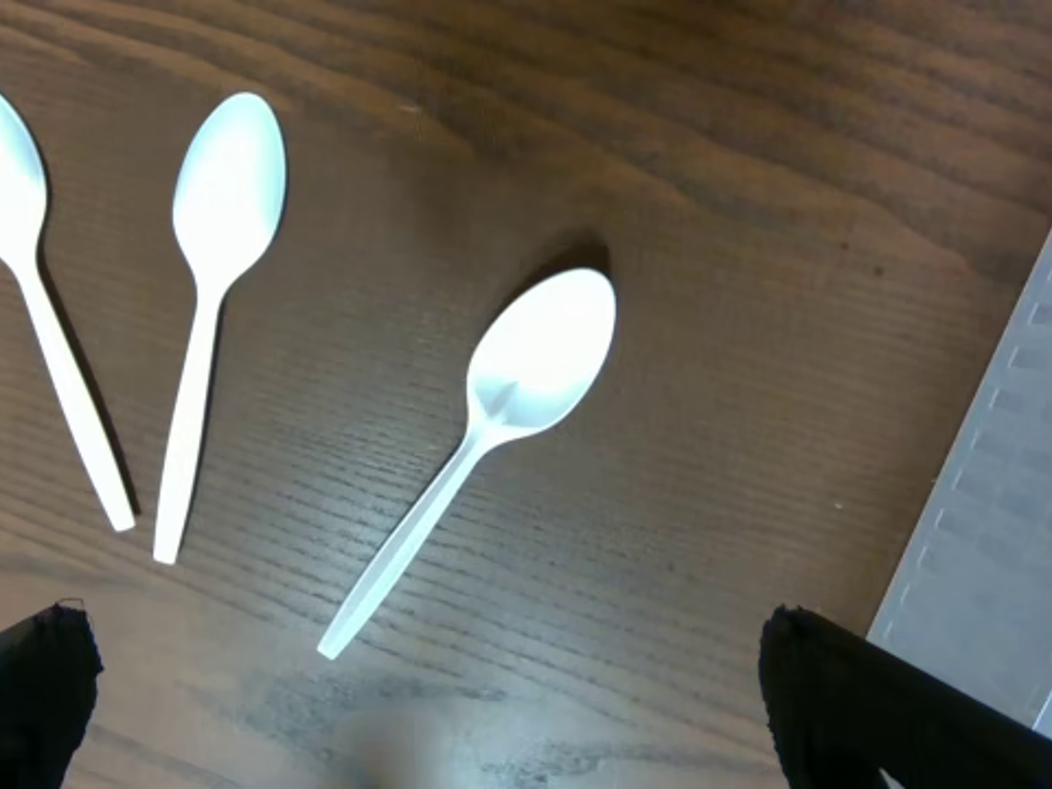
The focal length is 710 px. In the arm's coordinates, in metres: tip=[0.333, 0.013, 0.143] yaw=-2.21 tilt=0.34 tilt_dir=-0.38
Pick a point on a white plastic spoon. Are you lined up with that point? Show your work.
White plastic spoon: pixel (542, 349)
Where the gripper would land: (457, 436)
Offset right in the image ≈ 0.027 m
Offset up in the image ≈ 0.031 m
Image right, in the arm's axes = (cos(yaw), sin(yaw)) = (cos(-2.21), sin(-2.21)) = (-0.597, -0.803)
Image up, in the arm's axes = (-sin(yaw), cos(yaw)) = (0.803, -0.597)
Move = offset right × image right + offset up × image up = 0.027 × (-0.597, -0.803) + 0.031 × (0.803, -0.597) = (0.009, -0.040) m
Target = tip + move = (0.333, 0.013) + (0.009, -0.040) = (0.342, -0.027) m
Distance to move = √(0.009² + (-0.040)²) = 0.041 m
Lined up (within 0.02 m)? 0.041 ≥ 0.02, so no
